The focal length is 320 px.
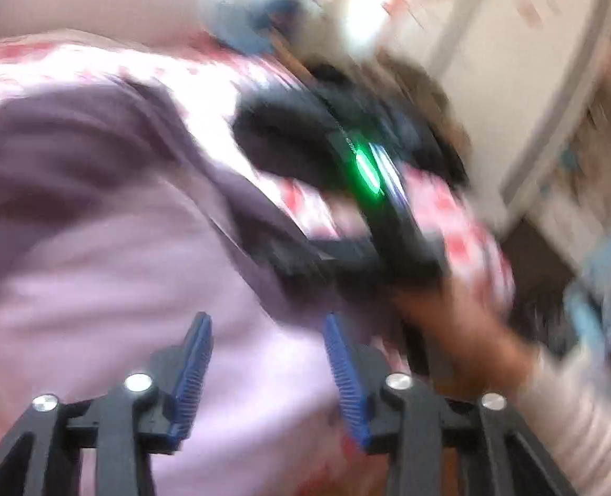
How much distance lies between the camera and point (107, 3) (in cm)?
72.1

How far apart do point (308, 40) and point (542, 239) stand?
143.6cm

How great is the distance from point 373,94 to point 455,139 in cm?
41.4

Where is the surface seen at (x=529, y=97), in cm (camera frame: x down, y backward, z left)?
(-58.8, -97.1, -92.9)

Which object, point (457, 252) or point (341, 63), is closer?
point (457, 252)

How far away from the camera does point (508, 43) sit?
0.95 meters

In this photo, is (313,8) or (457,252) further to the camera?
(313,8)

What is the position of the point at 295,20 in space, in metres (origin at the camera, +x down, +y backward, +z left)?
(-1.036, -1.216, 0.018)

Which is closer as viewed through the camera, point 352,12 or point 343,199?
point 343,199

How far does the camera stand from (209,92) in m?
0.77

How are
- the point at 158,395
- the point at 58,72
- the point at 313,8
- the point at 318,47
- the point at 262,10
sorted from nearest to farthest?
the point at 158,395
the point at 58,72
the point at 262,10
the point at 313,8
the point at 318,47

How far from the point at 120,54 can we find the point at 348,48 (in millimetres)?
1138

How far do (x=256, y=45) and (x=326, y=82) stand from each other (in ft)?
1.05

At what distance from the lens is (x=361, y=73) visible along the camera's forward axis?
3.688 ft

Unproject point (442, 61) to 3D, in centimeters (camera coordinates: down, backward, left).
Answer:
(-80.8, -116.3, -62.7)

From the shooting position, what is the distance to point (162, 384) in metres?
0.07

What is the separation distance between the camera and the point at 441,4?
106.0 cm

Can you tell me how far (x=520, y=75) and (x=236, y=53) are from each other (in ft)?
3.79

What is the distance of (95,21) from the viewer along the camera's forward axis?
2.427ft

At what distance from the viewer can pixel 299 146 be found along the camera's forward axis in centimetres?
59.5

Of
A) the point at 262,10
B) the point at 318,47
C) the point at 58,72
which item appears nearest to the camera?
the point at 58,72

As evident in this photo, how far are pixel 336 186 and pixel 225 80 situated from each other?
530 millimetres

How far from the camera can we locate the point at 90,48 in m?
0.67
